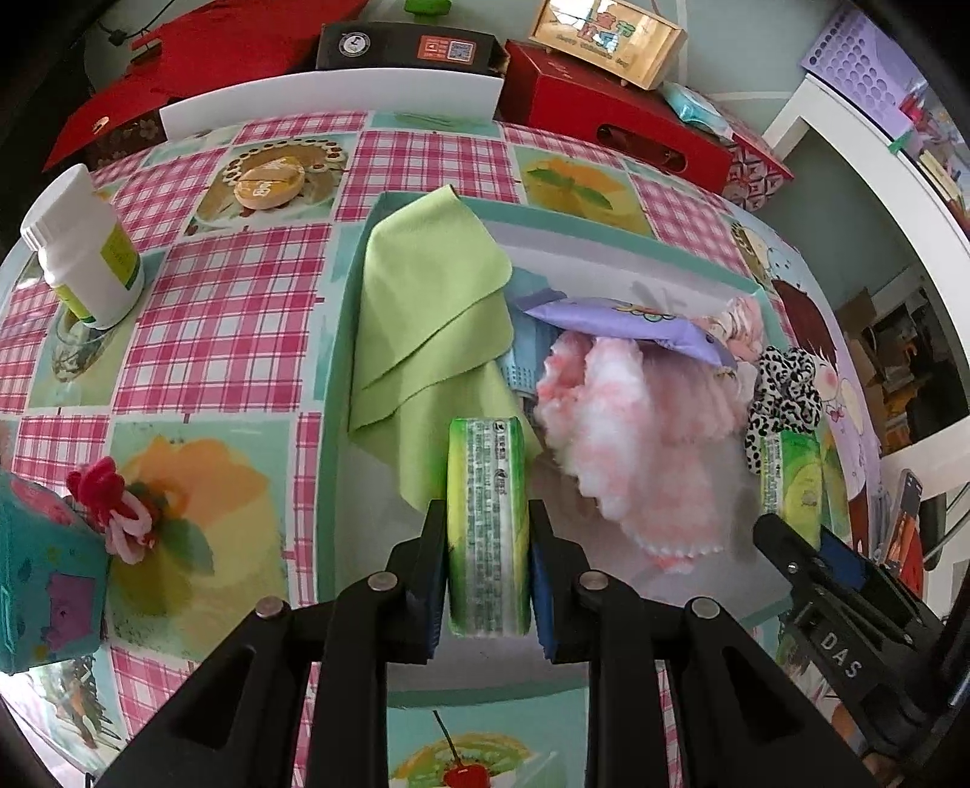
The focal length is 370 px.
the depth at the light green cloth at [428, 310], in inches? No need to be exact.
6 in.
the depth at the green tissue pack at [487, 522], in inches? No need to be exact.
4 in.
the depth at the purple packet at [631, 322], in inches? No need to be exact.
5 in.
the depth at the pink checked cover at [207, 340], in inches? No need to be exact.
6 in.
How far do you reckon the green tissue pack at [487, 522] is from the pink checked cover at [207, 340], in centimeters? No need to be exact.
17 cm.
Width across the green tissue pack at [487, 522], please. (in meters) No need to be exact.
0.02 m.
